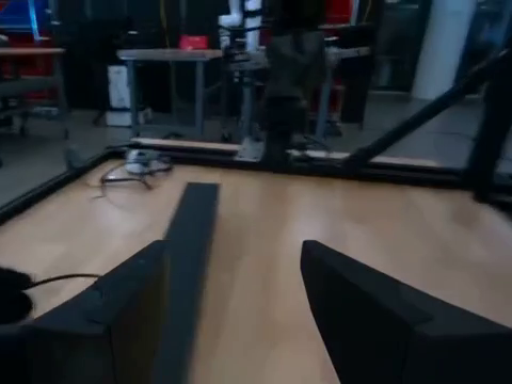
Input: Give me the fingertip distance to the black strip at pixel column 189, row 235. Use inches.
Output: about 11.5 inches
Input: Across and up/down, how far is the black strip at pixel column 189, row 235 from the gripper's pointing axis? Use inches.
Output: left 1.3 inches, down 4.9 inches
